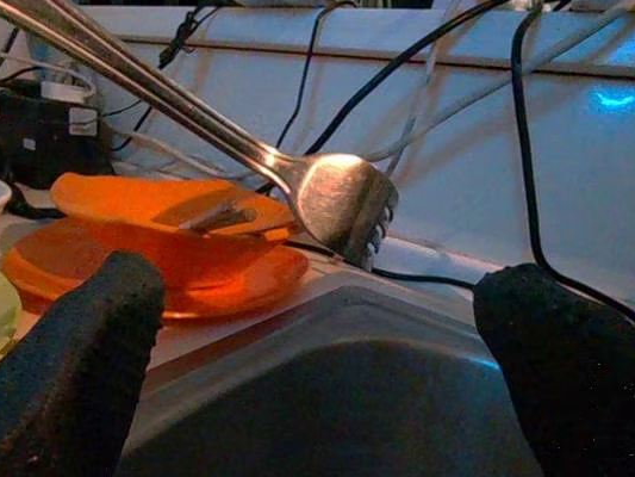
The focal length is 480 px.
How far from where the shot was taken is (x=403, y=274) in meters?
0.454

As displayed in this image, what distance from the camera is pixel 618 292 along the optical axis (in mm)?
379

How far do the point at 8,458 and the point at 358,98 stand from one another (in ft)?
1.187

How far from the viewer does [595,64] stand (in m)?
0.354

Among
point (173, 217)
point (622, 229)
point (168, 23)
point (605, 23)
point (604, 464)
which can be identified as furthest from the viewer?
point (168, 23)

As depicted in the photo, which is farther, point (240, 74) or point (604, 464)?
point (240, 74)

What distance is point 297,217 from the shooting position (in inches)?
5.80

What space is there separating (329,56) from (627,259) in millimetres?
318

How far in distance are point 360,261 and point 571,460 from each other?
0.090 m

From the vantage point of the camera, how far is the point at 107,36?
11.9 centimetres

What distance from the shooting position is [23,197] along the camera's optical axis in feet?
1.583

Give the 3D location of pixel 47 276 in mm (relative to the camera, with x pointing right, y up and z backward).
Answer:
(-183, -26, -315)

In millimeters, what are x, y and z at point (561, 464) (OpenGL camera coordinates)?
(39, -36, -77)

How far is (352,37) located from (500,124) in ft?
0.513

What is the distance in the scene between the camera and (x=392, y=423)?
348mm

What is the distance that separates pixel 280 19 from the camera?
0.484m

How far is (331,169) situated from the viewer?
14.8 centimetres

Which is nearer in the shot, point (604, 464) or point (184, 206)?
point (604, 464)

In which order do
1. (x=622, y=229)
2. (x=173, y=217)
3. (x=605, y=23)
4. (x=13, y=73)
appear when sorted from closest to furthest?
(x=605, y=23)
(x=622, y=229)
(x=173, y=217)
(x=13, y=73)

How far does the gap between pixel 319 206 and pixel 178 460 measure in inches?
6.02

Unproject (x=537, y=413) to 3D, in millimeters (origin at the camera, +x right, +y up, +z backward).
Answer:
(38, -30, -83)

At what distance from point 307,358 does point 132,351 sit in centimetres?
23.9
